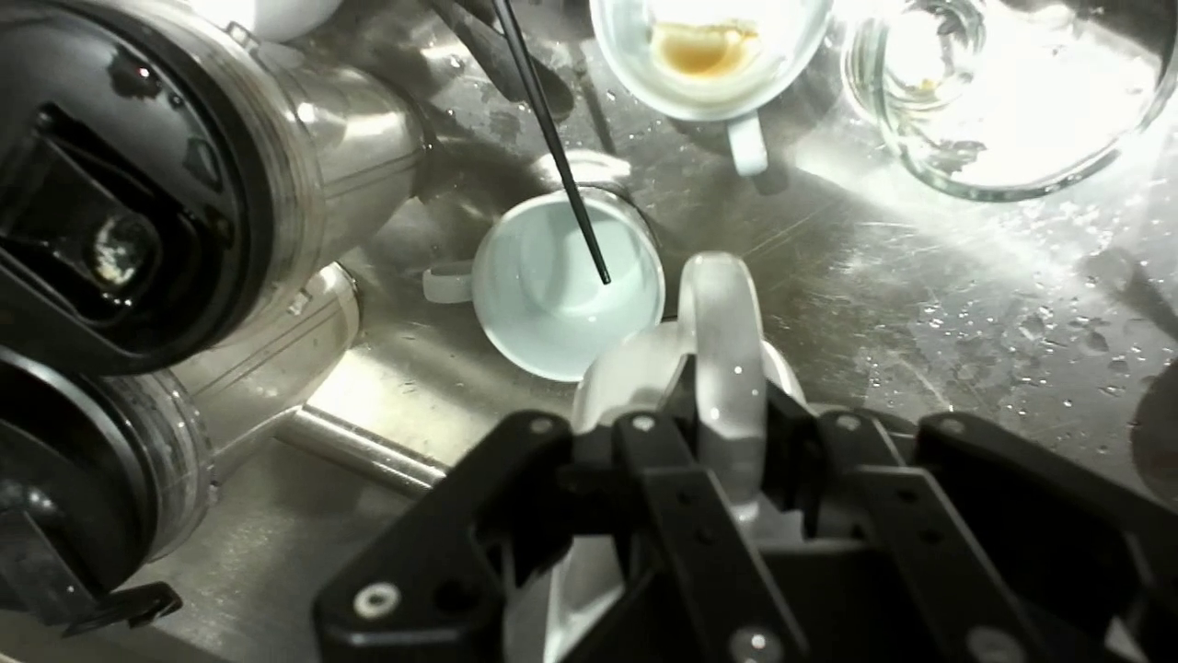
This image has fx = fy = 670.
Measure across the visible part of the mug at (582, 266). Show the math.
Physical size ≈ 9.0 cm
Opposite edges: (488, 337), (644, 221)
Apparent size = √((644 − 488)² + (337 − 221)²) = 194 px
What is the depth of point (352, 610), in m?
0.080
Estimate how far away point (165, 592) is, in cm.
24.0
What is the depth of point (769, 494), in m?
0.144
